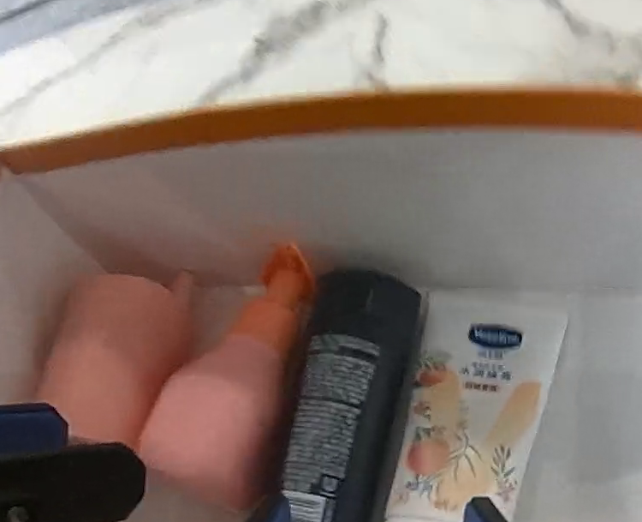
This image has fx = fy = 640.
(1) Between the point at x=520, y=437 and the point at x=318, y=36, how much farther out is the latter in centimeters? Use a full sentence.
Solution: Taking the point at x=520, y=437 as the reference, the point at x=318, y=36 is farther away by 19.0cm.
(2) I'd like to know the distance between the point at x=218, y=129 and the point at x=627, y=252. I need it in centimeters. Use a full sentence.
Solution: The point at x=218, y=129 and the point at x=627, y=252 sit about 15.7cm from each other.
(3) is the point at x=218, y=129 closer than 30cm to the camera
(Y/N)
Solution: Y
